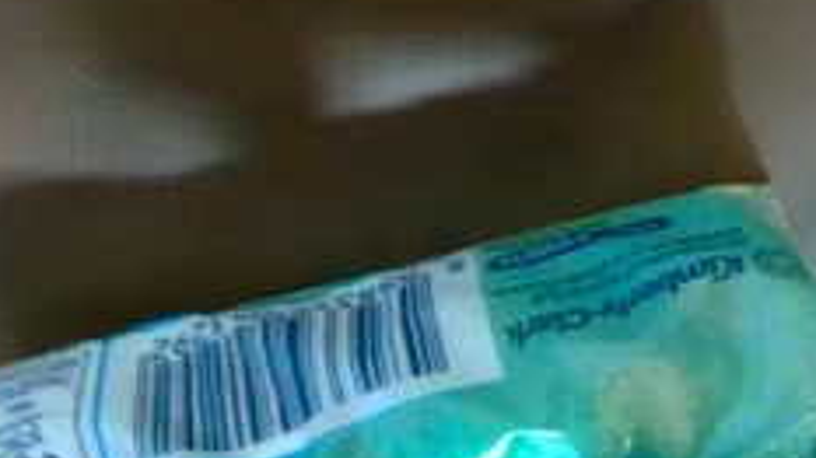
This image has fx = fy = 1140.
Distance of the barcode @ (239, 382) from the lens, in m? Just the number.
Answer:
0.091
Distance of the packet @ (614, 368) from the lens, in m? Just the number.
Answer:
0.085
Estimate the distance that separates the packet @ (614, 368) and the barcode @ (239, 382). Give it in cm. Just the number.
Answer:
3.0
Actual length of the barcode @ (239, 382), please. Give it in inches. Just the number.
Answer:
1.0
